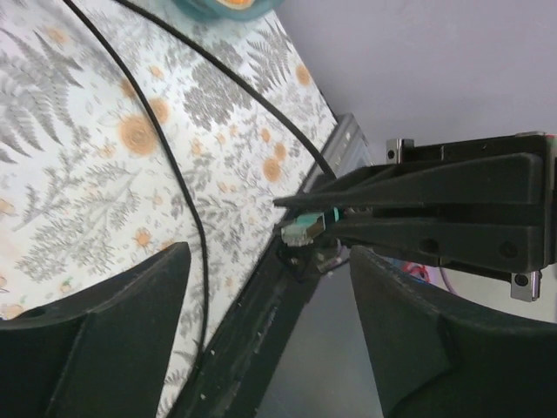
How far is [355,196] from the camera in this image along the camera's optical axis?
177 mm

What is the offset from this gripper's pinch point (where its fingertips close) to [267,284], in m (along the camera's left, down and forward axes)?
(0.005, 0.091, 0.367)

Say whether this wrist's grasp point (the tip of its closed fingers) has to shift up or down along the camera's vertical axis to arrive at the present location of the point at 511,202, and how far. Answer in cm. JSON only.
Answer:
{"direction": "up", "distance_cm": 2.2}

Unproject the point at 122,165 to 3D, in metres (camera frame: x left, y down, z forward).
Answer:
(0.165, -0.051, 0.375)

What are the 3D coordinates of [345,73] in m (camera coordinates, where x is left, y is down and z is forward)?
(-0.149, -0.277, 0.681)

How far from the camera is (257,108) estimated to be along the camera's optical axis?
539mm

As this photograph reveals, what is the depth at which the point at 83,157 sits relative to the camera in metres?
0.346

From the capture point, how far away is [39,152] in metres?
0.319

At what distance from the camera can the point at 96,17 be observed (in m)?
0.370

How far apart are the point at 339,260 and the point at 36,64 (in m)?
0.542

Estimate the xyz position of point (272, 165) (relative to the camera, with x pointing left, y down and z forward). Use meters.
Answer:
(-0.002, -0.075, 0.553)

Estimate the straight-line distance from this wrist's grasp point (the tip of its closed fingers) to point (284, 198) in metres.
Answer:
0.048

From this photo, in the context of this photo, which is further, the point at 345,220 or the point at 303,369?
the point at 303,369

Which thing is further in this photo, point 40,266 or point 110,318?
point 40,266

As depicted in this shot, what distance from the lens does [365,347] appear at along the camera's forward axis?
2.298 feet

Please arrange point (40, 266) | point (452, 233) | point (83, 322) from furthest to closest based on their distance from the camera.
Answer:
1. point (40, 266)
2. point (452, 233)
3. point (83, 322)

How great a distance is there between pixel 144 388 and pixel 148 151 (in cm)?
34.0

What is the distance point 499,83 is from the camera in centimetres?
57.6

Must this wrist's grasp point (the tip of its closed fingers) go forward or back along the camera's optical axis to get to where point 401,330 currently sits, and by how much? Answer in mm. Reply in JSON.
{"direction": "back", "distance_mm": 58}

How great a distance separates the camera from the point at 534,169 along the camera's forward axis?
5.58 inches

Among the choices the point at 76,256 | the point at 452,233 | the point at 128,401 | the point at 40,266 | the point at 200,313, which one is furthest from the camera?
the point at 200,313

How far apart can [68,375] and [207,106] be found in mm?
445

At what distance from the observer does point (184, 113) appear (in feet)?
1.447

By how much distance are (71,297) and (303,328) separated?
51.8 centimetres

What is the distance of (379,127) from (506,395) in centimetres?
74.9

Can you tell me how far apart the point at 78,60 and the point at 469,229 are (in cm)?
39.0

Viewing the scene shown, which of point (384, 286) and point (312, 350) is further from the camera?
point (312, 350)
